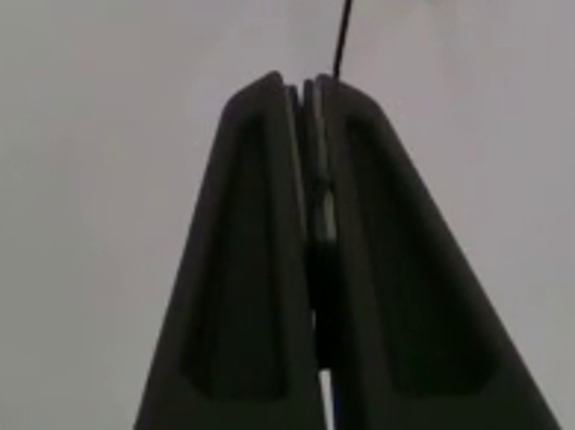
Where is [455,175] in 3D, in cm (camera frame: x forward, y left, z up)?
(58.8, -10.0, 2.4)

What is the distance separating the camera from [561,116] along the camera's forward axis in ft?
1.800

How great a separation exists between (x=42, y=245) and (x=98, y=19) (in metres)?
0.202

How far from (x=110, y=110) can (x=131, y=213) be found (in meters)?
0.084

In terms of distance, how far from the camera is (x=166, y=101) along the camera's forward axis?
597 mm

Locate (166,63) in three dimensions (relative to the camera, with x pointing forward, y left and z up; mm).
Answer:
(579, 76, 93)

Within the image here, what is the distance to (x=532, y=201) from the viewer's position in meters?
0.589

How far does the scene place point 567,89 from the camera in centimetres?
53.7

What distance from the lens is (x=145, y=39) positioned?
57.1cm

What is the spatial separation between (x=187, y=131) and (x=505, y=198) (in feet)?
0.662

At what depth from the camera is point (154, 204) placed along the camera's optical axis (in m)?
0.651

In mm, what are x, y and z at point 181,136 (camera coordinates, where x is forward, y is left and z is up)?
(611, 70, 50)

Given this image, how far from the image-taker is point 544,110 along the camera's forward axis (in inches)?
21.58

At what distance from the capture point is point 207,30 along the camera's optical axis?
0.560 metres

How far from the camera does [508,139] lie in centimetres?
56.5
